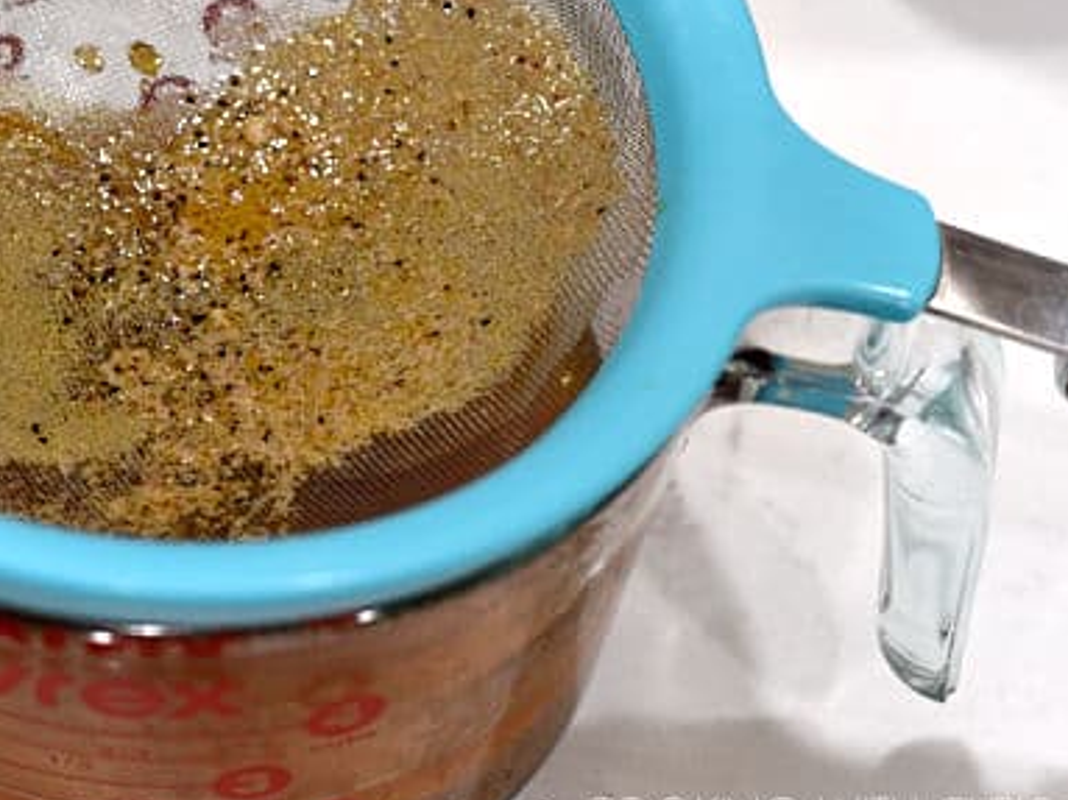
Of the glass measuring cup at pixel (202, 9) and the measuring cup handle at pixel (921, 466), nearest the camera position is the measuring cup handle.
